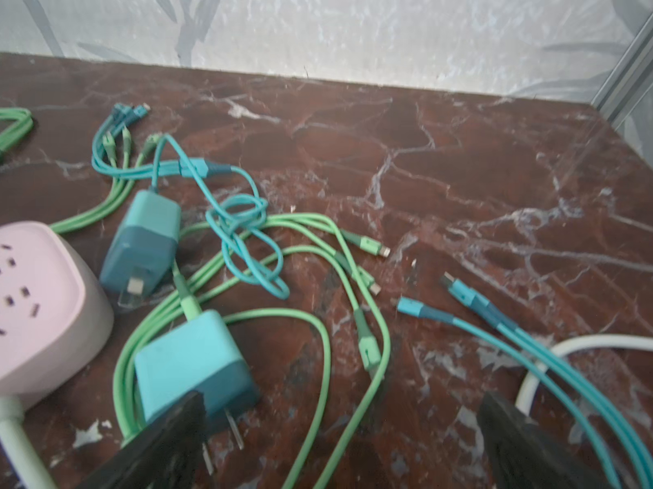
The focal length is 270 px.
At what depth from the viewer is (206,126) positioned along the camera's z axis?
300mm

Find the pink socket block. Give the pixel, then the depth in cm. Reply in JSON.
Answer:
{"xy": [21, 296], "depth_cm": 14.3}

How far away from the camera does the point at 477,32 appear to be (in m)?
0.350

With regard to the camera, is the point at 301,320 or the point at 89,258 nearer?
the point at 301,320

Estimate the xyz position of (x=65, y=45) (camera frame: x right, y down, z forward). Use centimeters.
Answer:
(-39.6, -28.5, 43.9)

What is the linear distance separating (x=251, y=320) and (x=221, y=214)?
6.6 centimetres

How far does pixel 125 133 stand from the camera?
276 millimetres

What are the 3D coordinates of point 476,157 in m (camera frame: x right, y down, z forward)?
(0.151, -0.082, 0.272)

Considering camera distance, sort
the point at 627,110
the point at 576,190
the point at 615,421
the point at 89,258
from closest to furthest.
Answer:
the point at 615,421, the point at 89,258, the point at 576,190, the point at 627,110

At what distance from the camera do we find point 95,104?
327 mm

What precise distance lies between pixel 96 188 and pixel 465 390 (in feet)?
1.000

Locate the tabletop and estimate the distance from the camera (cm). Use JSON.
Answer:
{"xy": [508, 190], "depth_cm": 24.2}

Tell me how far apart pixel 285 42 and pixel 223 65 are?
0.335ft

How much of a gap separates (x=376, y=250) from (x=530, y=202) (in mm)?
153

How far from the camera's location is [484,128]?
30.6 cm

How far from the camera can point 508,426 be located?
0.075 metres

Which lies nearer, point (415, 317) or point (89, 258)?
point (415, 317)

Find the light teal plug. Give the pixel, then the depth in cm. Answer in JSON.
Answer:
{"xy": [194, 363], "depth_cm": 12.7}

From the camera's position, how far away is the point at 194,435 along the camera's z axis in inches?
3.52

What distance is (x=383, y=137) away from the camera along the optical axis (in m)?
0.292
